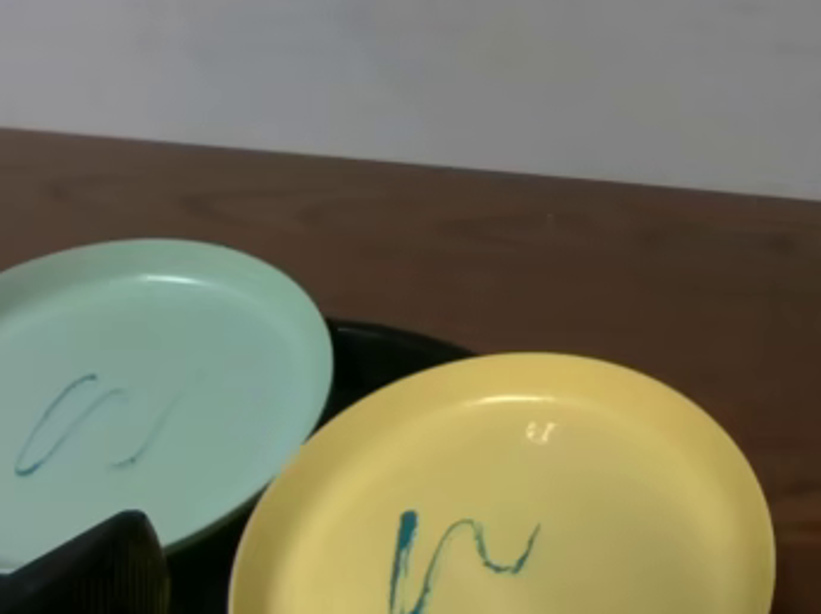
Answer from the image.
**Question:** Along the approach direction, how far must the gripper still advance to reach the back mint plate at [89, 427]?
**Answer:** about 7.8 inches

**Question:** from the fingertips, is the yellow plate at [508, 534] under 16 inches away
**Answer:** yep

**Question:** Compared with the jaws, is the back mint plate at [89, 427] on the left or the right?
**Answer:** left

